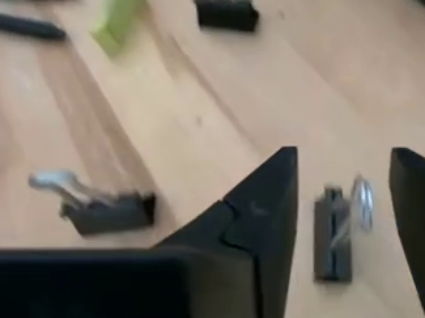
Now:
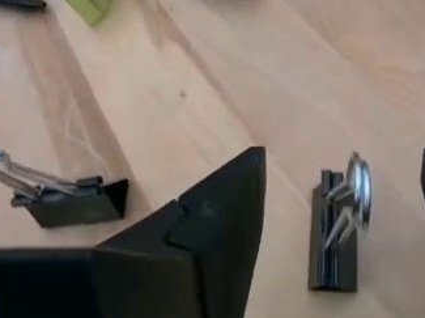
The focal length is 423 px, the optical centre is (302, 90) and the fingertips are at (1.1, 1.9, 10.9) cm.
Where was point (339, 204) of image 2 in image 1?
[342, 213]
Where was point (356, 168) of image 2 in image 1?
[361, 186]
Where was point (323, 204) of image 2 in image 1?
[327, 214]
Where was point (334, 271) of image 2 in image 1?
[337, 265]
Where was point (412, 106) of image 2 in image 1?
[391, 132]
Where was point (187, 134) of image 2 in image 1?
[205, 155]
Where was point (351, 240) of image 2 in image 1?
[349, 240]
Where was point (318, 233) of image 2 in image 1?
[325, 236]
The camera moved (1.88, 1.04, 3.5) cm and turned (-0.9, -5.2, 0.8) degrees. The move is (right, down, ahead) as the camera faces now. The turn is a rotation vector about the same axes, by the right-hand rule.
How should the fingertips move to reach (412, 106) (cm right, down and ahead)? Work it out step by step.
In image 1: (391, 132)
Lens distortion: small
Corrected for the turn = (391, 132) rotated by (0.9, 5.2, -0.8) degrees = (432, 125)
Parallax in x = 432 - 412 = 20 px
Pixels from centre = 432 - 302 = 130 px
Depth = (focal length · move right - pixels from centre · move ahead) / parallax = (423 · 1.88 - 130 · 3.5) / 20 = (795.24 - 455) / 20 = 340.24 / 20 = 17.0 cm
Right of the camera = (x - centre x) · depth / focal length = (412 - 302) · 17.0 / 423 = 4.4 cm
Down from the camera = (y - centre y) · depth / focal length = (106 - 90) · 17.0 / 423 = 0.6 cm
Offset = (right, down, depth) - fingertips = (4.4, 0.6, 17.0) - (1.1, 1.9, 10.9) = (3.3, -1.3, 6.1) cm
Between the fingers? no
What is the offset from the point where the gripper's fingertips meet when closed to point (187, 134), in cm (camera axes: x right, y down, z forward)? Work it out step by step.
In image 1: (205, 155)
Lens distortion: small
Corrected for the turn = (205, 155) rotated by (0.9, 5.2, -0.8) degrees = (246, 148)
Parallax in x = 246 - 187 = 59 px
Pixels from centre = 246 - 302 = -56 px
Depth = (focal length · move right - pixels from centre · move ahead) / parallax = (423 · 1.88 - (-56) · 3.5) / 59 = (795.24 - (-196)) / 59 = 991.24 / 59 = 16.8 cm
Right of the camera = (x - centre x) · depth / focal length = (187 - 302) · 16.8 / 423 = -4.6 cm
Down from the camera = (y - centre y) · depth / focal length = (134 - 90) · 16.8 / 423 = 1.7 cm
Offset = (right, down, depth) - fingertips = (-4.6, 1.7, 16.8) - (1.1, 1.9, 10.9) = (-5.7, -0.2, 5.9) cm
Between the fingers? no
